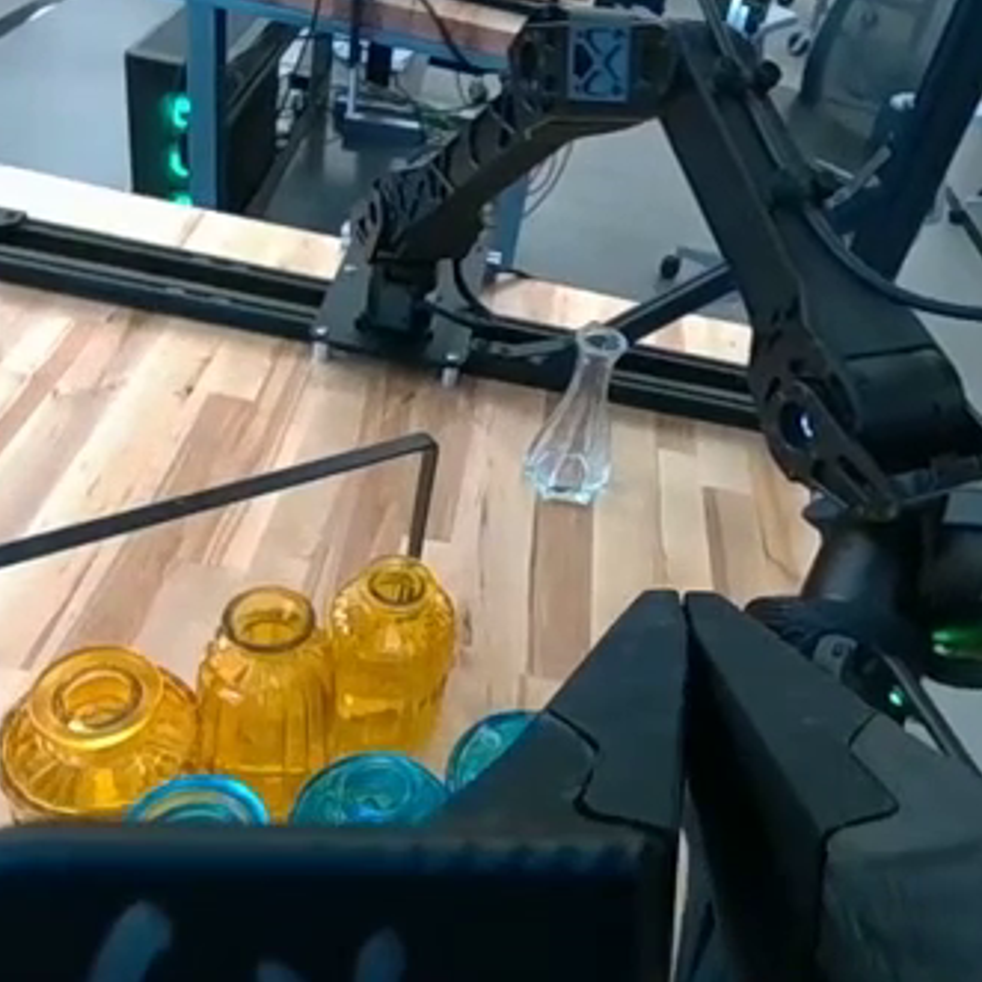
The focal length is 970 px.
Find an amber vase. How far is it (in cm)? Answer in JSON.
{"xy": [271, 657], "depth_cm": 38.1}
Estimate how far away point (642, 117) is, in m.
0.47
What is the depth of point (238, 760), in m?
0.40
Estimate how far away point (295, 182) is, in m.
2.57
